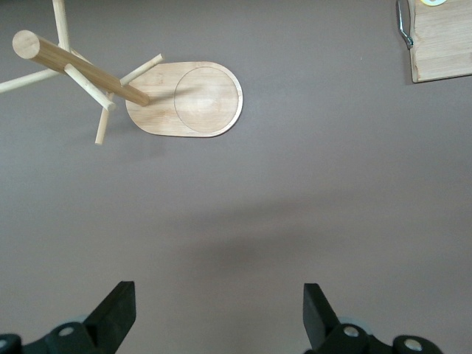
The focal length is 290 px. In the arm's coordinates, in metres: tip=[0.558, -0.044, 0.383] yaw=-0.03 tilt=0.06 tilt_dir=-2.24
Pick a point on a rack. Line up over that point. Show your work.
Rack: at (110, 82)
Going straight down, the gripper lands at: (240, 184)
Error right in the picture ≈ -0.167 m
Error up in the picture ≈ 0.166 m
Picture right, in the arm's axes = (cos(yaw), sin(yaw)) = (cos(-0.03), sin(-0.03)) = (1.000, -0.030)
Picture up, in the arm's axes = (-sin(yaw), cos(yaw)) = (0.030, 1.000)
Move = error right · picture right + error up · picture up = -0.167 · (1.000, -0.030) + 0.166 · (0.030, 1.000) = (-0.162, 0.171) m
Goal = tip + move = (0.558, -0.044) + (-0.162, 0.171) = (0.396, 0.127) m
Length of the move = √((-0.162)² + 0.171²) = 0.236 m
Already lined up (within 0.02 m)? 0.236 ≥ 0.02, so no
